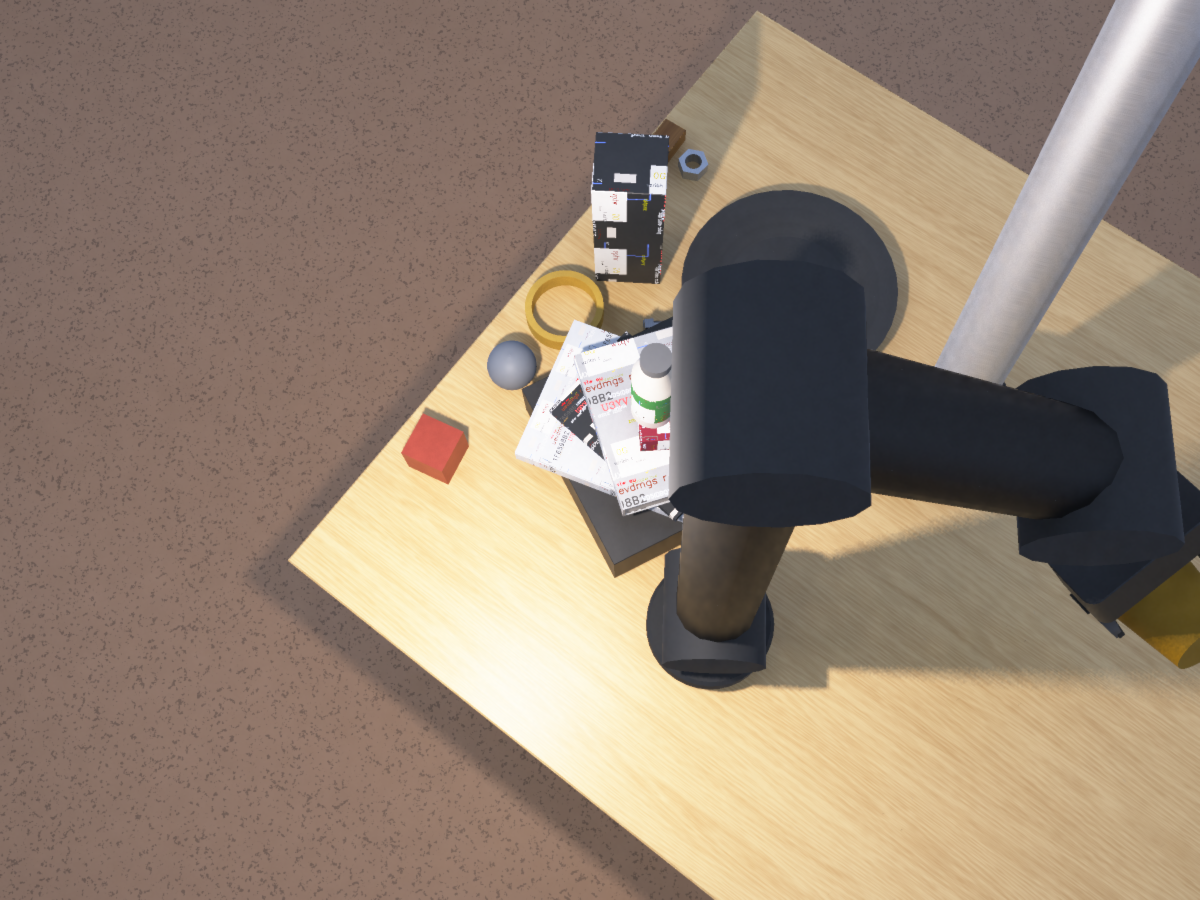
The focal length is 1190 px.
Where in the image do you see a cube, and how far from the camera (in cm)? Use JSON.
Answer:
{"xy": [435, 449], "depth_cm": 131.2}

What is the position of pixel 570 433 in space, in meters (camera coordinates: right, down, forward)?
(-0.032, -0.018, 1.275)

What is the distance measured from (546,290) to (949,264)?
482mm

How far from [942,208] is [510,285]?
1040 millimetres

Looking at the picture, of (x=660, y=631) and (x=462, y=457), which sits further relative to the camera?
(x=462, y=457)

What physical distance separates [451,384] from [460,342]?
896 mm

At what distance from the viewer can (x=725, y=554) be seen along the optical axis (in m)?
0.807

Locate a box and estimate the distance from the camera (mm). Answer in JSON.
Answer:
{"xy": [629, 206], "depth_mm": 1254}

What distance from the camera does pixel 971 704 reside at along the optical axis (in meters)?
1.266

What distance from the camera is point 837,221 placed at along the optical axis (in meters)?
1.429

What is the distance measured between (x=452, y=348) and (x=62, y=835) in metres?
1.078

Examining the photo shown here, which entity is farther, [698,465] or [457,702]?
[457,702]

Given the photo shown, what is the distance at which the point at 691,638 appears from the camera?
115.5cm

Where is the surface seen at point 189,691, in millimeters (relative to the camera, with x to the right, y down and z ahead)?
(-714, 420, 2077)

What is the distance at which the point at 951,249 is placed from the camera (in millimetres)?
1431

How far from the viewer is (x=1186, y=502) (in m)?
0.906

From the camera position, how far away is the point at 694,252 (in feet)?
4.644

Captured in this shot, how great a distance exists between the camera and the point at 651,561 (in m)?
1.320
